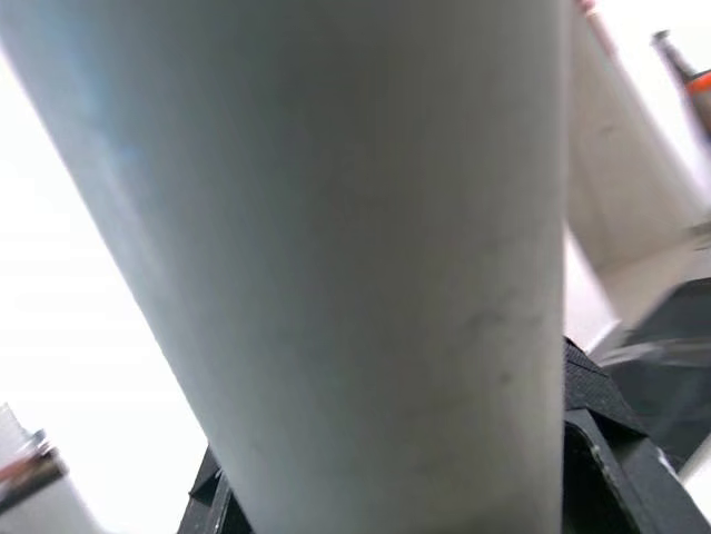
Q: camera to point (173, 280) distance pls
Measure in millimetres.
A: Approximately 53 mm.
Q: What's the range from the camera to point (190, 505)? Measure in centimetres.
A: 6.6 cm.
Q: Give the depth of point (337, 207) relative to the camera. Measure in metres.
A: About 0.046 m.
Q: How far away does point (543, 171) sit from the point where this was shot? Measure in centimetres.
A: 5.3 cm, roughly.
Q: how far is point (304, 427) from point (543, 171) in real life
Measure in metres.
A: The distance is about 0.043 m.
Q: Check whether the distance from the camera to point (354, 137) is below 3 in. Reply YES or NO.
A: YES
